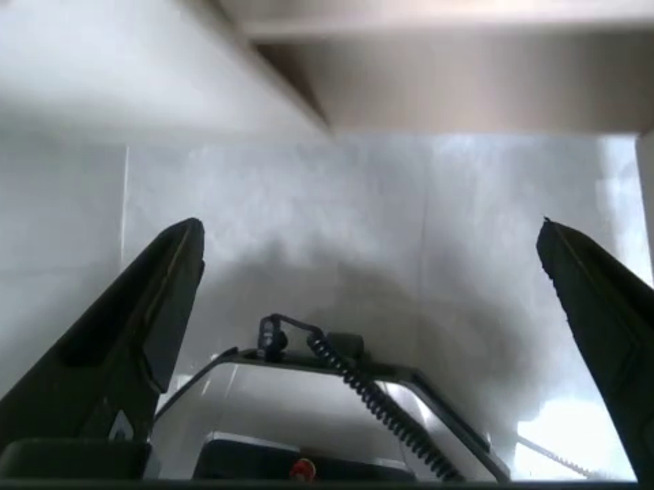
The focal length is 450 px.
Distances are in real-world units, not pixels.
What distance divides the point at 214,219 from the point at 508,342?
53.8cm

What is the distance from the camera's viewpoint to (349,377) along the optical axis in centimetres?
48.8

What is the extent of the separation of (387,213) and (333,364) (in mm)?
298

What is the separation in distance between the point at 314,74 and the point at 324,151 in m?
0.161

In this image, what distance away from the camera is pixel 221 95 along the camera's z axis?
435 millimetres

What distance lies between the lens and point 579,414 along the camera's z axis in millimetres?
644

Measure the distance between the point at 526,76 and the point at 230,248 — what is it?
21.28 inches

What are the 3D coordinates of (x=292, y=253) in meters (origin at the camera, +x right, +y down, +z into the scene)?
(-0.059, 0.015, 0.767)

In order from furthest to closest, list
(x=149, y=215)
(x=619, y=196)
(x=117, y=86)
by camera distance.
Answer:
(x=149, y=215), (x=619, y=196), (x=117, y=86)

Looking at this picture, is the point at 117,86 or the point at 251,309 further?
the point at 251,309

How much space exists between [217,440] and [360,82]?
0.496 meters

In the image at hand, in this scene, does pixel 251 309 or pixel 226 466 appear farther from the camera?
pixel 251 309

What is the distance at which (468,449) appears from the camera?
496 mm

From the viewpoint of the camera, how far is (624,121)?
0.499m

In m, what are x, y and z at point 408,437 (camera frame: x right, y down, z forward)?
(0.088, 0.209, 0.474)

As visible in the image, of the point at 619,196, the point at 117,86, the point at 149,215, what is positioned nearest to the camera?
the point at 117,86

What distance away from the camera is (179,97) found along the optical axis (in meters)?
0.446

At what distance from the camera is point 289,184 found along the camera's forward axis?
76.3 cm

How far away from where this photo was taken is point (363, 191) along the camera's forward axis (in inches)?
28.71

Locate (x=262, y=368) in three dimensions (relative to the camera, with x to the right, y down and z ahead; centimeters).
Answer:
(-7.7, 14.7, 52.9)

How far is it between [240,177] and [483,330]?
480 mm

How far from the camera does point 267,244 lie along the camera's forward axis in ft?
2.560
